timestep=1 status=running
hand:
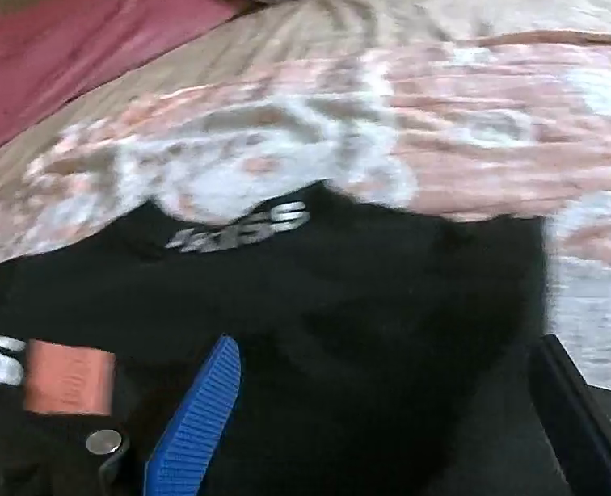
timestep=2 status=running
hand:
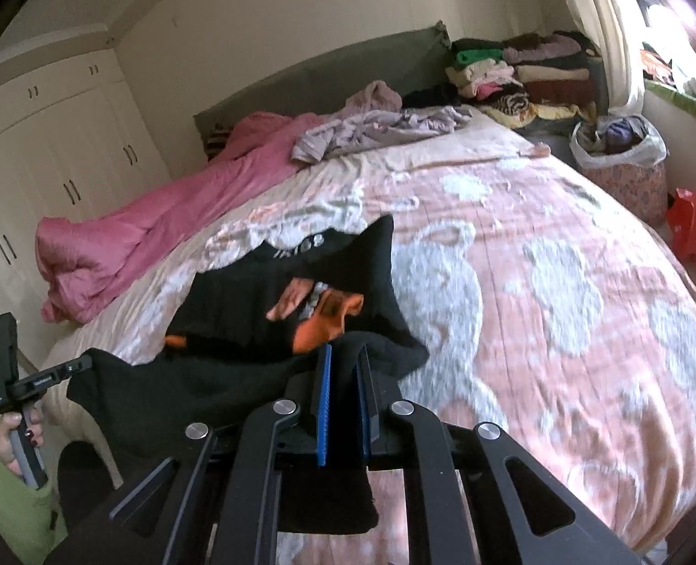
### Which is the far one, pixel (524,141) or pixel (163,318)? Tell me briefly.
I think pixel (524,141).

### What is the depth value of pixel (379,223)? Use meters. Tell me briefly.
Somewhere near 0.37 m.

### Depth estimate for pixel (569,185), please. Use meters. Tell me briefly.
Maybe 0.38 m.

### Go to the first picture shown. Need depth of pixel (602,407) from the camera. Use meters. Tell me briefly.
It's roughly 0.08 m from the lens.

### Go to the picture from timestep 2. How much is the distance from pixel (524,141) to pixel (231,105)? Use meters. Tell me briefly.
Looks like 2.12 m.

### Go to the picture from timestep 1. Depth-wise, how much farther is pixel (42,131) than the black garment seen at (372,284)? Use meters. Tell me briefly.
Close to 0.45 m.

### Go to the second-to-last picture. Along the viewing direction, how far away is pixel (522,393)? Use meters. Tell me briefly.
I'd say 0.18 m.

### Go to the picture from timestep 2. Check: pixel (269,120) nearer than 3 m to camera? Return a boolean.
True

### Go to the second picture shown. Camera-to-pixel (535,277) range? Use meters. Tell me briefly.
I'd estimate 0.26 m.

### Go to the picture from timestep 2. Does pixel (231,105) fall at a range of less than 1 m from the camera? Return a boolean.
False

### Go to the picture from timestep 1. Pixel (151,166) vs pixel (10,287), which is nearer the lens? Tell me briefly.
Pixel (10,287) sits closer.

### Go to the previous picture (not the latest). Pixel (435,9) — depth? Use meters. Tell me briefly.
Close to 0.63 m.

